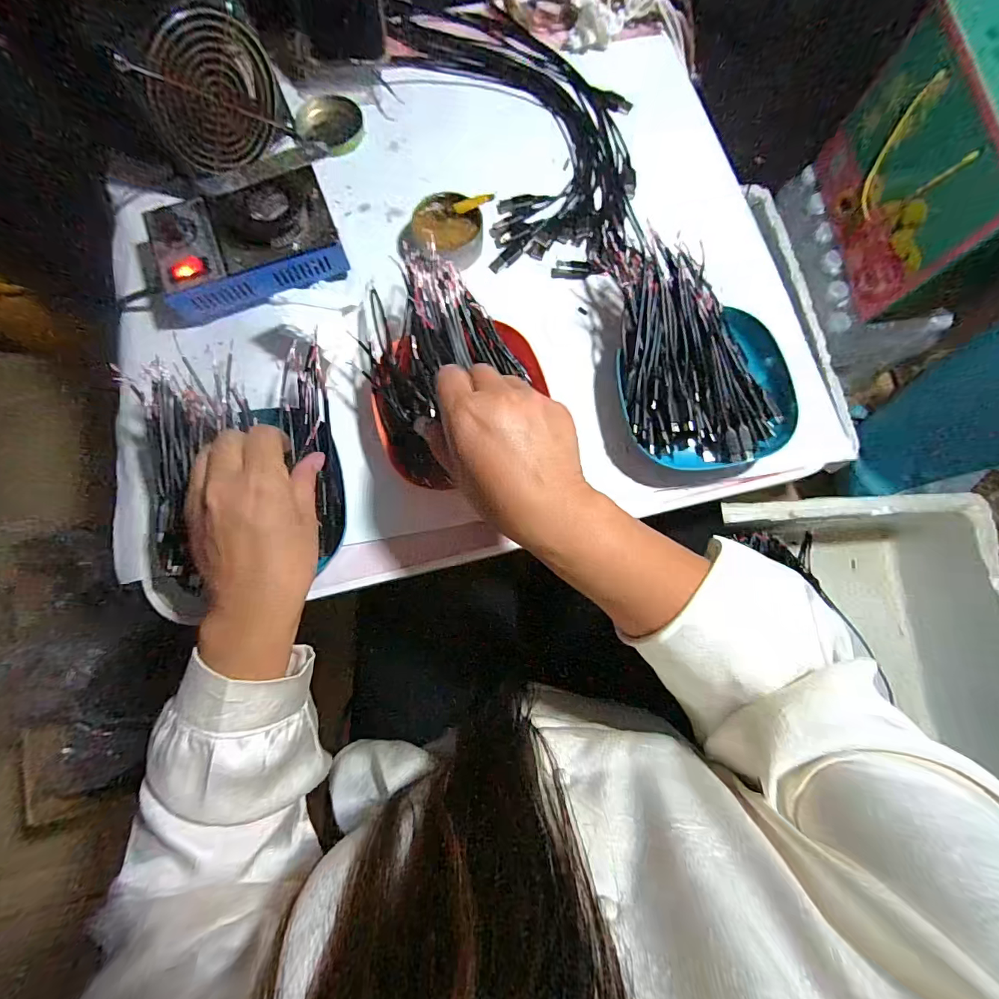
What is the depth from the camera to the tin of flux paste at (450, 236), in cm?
41.0
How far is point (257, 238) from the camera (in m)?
0.356
